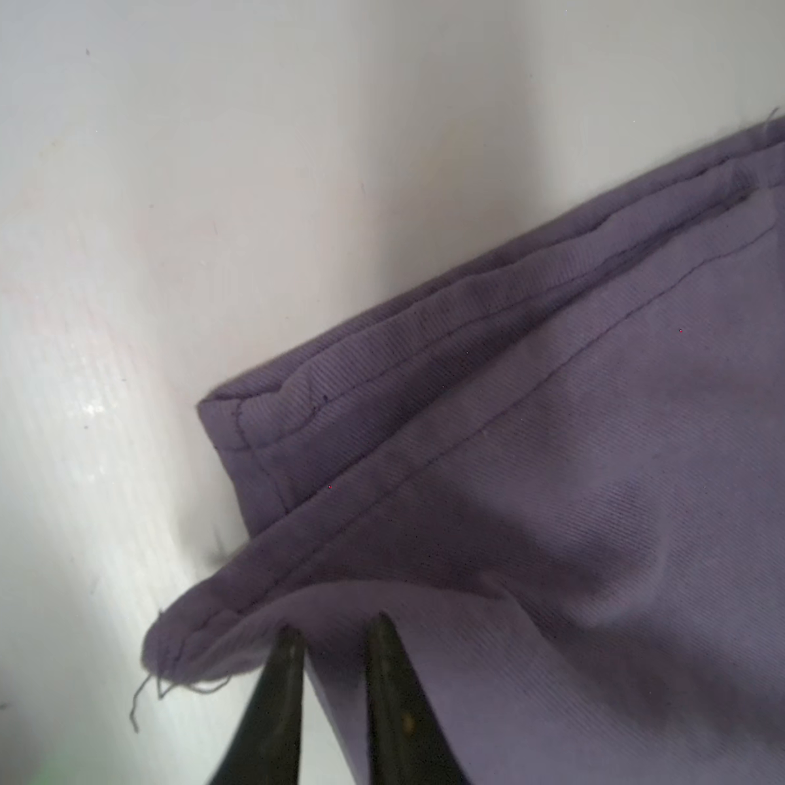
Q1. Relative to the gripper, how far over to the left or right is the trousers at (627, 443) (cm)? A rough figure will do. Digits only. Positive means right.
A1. 9

